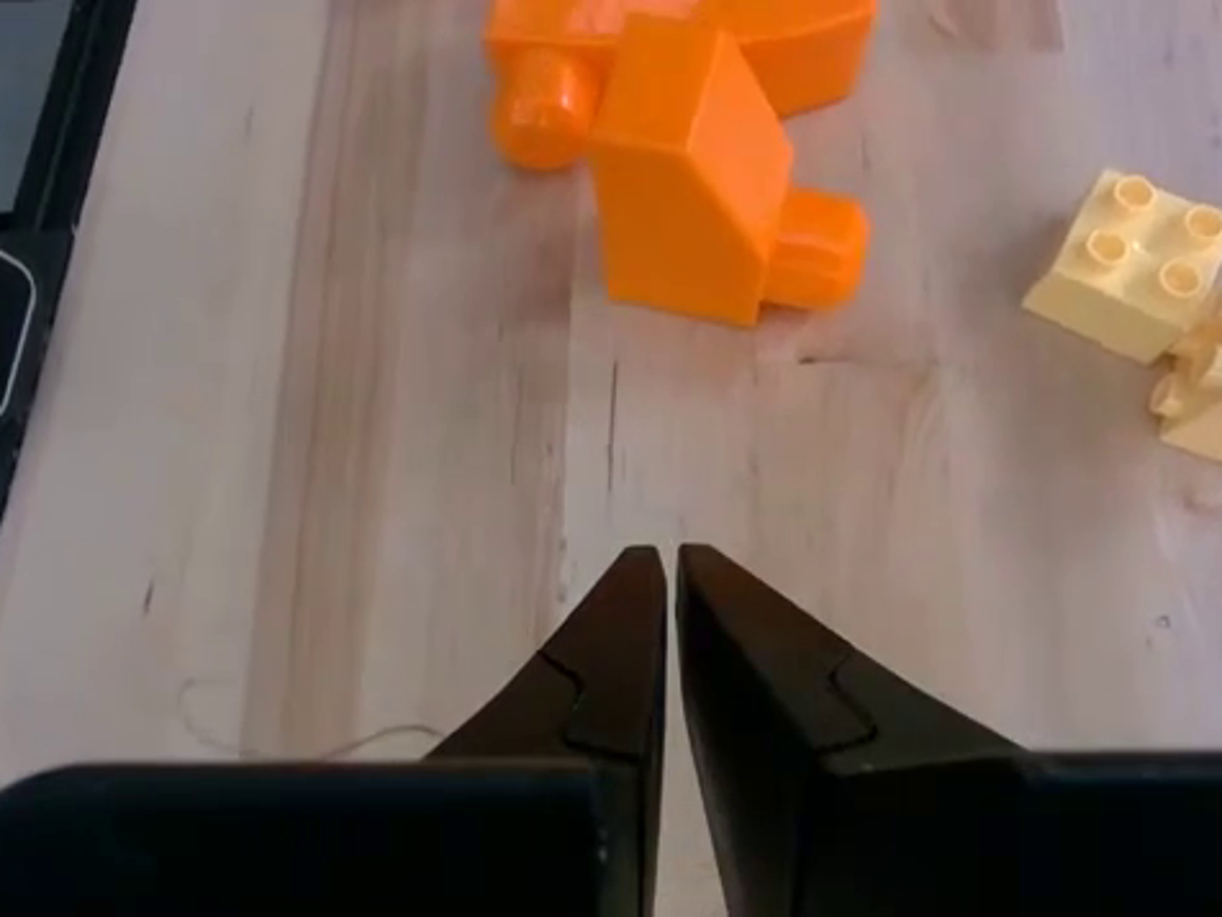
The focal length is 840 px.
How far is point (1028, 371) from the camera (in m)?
0.20
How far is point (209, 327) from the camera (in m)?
0.22
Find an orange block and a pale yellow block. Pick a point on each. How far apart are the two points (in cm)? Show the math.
Orange block: pixel (725, 240), depth ≈ 17.5 cm
Pale yellow block: pixel (1125, 286), depth ≈ 18.3 cm
Difference across the image ≈ 9.0 cm
Depth difference = 18.3 - 17.5 = 0.8 cm
Straight-line distance = √(difference across the image² + depth difference²) = √(9.0² + 0.8²) = 9.0 cm
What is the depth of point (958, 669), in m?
0.18
